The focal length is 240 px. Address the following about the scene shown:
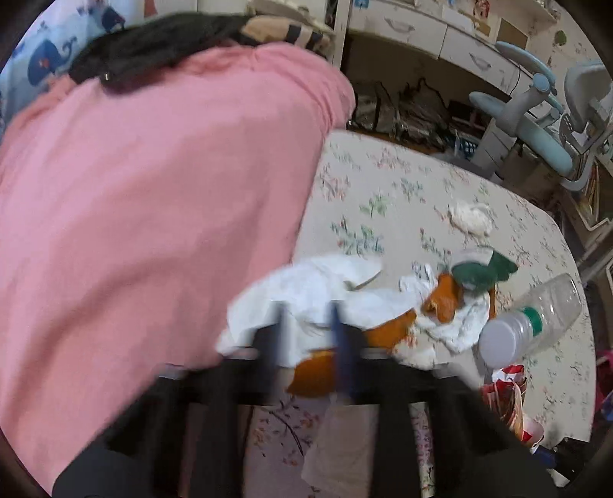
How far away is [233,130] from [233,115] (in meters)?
0.03

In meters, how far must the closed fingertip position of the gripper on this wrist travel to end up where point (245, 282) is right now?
0.04

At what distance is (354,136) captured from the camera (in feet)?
0.93

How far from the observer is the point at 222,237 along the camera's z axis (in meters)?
0.14

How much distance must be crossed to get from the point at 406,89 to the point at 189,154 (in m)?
1.54

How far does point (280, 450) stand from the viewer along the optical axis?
0.09 metres

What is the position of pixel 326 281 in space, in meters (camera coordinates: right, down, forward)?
(0.012, 0.018, 0.133)

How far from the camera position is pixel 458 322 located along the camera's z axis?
0.14 metres

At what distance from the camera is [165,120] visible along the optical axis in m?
0.17

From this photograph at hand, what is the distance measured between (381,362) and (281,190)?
15.7 centimetres

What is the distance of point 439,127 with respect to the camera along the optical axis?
112.5cm

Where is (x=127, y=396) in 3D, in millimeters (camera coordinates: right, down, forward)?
(-79, 66, 67)

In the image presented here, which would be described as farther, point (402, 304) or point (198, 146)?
point (198, 146)

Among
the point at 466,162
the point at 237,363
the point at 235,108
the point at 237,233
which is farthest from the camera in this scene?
the point at 466,162

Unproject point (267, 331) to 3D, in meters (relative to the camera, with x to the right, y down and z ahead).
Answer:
(-0.016, 0.036, 0.098)

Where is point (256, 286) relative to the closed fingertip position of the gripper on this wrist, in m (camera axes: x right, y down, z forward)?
(-0.028, -0.014, 0.001)

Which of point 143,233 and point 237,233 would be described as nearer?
point 143,233

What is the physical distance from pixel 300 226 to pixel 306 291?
73 millimetres

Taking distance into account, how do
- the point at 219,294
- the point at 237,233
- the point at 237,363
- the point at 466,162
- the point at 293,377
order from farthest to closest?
the point at 466,162 → the point at 237,233 → the point at 219,294 → the point at 293,377 → the point at 237,363

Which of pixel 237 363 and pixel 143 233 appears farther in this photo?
pixel 143 233

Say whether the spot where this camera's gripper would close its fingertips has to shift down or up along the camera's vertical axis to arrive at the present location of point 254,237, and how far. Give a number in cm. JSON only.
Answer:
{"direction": "up", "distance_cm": 4.3}

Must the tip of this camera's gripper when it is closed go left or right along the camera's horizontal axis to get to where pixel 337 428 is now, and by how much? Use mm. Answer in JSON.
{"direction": "right", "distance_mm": 18}

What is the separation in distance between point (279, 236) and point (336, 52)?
916 millimetres

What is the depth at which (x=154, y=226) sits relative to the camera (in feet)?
0.37

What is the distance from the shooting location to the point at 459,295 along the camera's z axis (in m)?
0.14

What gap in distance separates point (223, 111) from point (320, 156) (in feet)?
0.38

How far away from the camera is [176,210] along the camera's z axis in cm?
12.5
